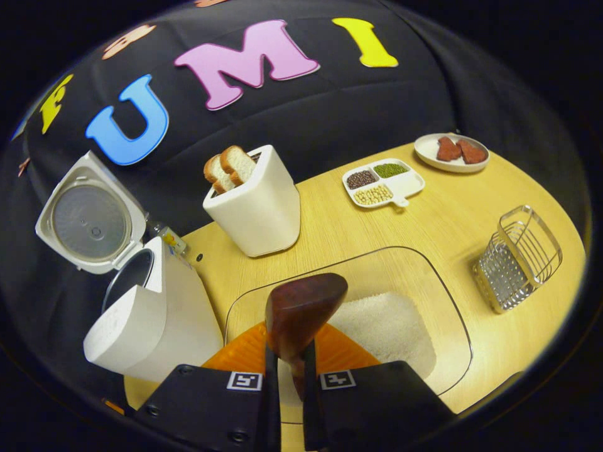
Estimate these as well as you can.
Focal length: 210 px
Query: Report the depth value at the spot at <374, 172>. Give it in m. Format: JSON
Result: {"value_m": 0.452}
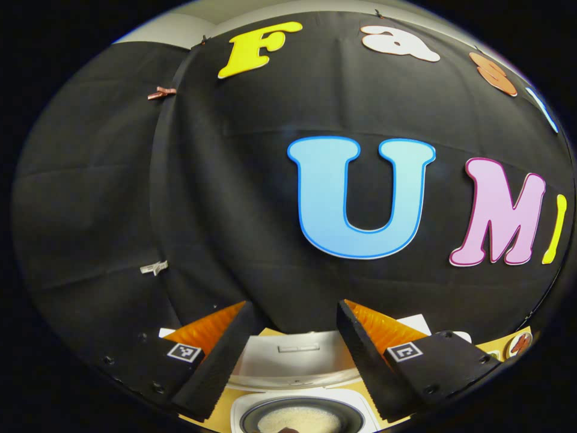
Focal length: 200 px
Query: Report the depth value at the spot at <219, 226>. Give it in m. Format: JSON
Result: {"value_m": 0.492}
